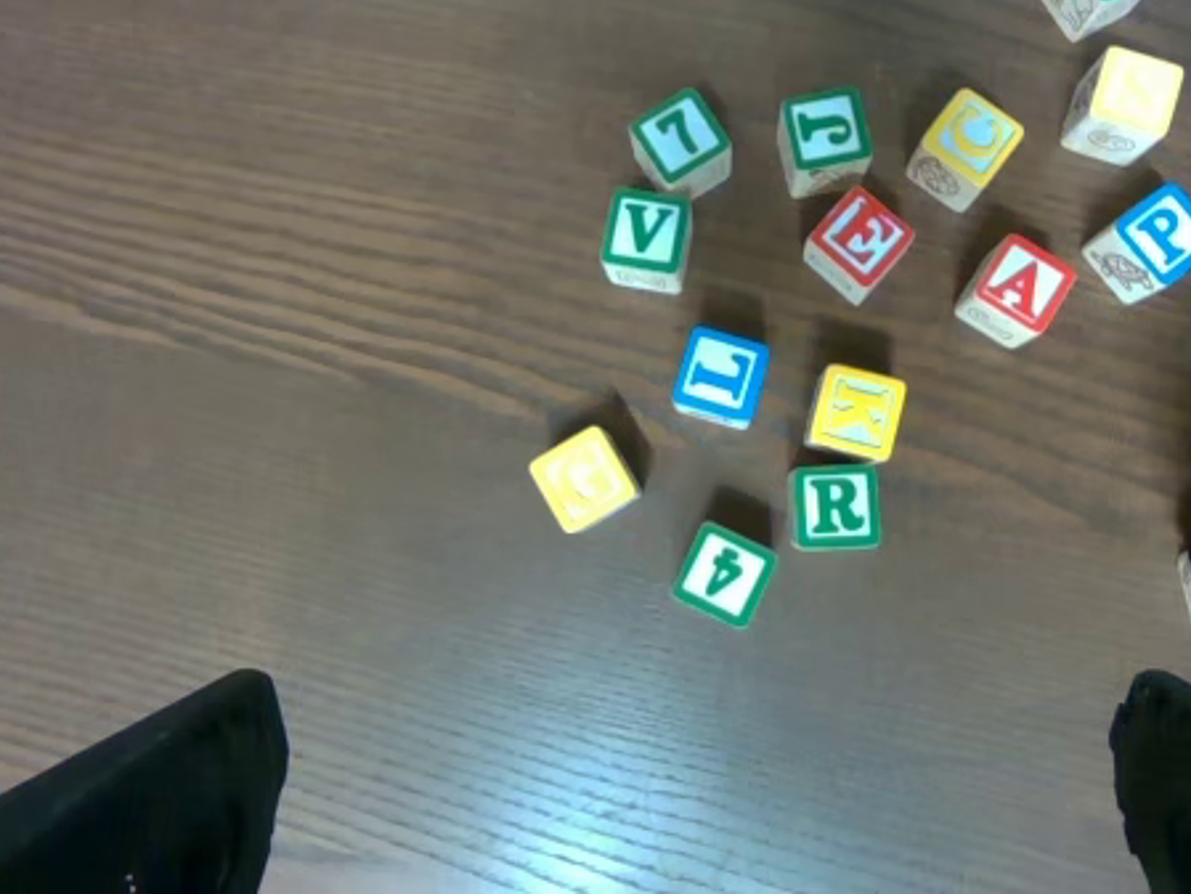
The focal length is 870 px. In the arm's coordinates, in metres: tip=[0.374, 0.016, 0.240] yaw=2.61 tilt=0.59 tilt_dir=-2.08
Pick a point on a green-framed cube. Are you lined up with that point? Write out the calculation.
Green-framed cube: pixel (645, 234)
Going straight down, the gripper lands at: (693, 593)
Error right in the picture: about -0.020 m
Error up in the picture: about 0.133 m
Picture right, in the arm's axes = (cos(yaw), sin(yaw)) = (cos(2.61), sin(2.61)) = (-0.862, 0.507)
Picture up, in the arm's axes = (-sin(yaw), cos(yaw)) = (-0.507, -0.862)
Move = error right * picture right + error up * picture up = -0.020 * (-0.862, 0.507) + 0.133 * (-0.507, -0.862) = (-0.050, -0.125) m
Goal = tip + move = (0.374, 0.016) + (-0.050, -0.125) = (0.324, -0.109) m
Distance to move = sqrt((-0.050)^2 + (-0.125)^2) = 0.135 m
Lined up (within 0.02 m)? 0.135 >= 0.02, so no
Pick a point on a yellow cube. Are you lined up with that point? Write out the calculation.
Yellow cube: pixel (858, 399)
Going straight down, the gripper lands at: (693, 593)
Error right in the picture: about 0.059 m
Error up in the picture: about 0.071 m
Picture right, in the arm's axes = (cos(yaw), sin(yaw)) = (cos(2.61), sin(2.61)) = (-0.862, 0.507)
Picture up, in the arm's axes = (-sin(yaw), cos(yaw)) = (-0.507, -0.862)
Move = error right * picture right + error up * picture up = 0.059 * (-0.862, 0.507) + 0.071 * (-0.507, -0.862) = (-0.087, -0.031) m
Goal = tip + move = (0.374, 0.016) + (-0.087, -0.031) = (0.287, -0.015) m
Distance to move = sqrt((-0.087)^2 + (-0.031)^2) = 0.092 m
Lined up (within 0.02 m)? 0.092 >= 0.02, so no
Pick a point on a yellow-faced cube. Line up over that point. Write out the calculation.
Yellow-faced cube: pixel (582, 473)
Going straight down, the gripper lands at: (693, 593)
Error right in the picture: about -0.041 m
Error up in the picture: about 0.043 m
Picture right, in the arm's axes = (cos(yaw), sin(yaw)) = (cos(2.61), sin(2.61)) = (-0.862, 0.507)
Picture up, in the arm's axes = (-sin(yaw), cos(yaw)) = (-0.507, -0.862)
Move = error right * picture right + error up * picture up = -0.041 * (-0.862, 0.507) + 0.043 * (-0.507, -0.862) = (0.014, -0.058) m
Goal = tip + move = (0.374, 0.016) + (0.014, -0.058) = (0.388, -0.042) m
Distance to move = sqrt(0.014^2 + (-0.058)^2) = 0.060 m
Lined up before the move (within 0.02 m)? 0.060 >= 0.02, so no
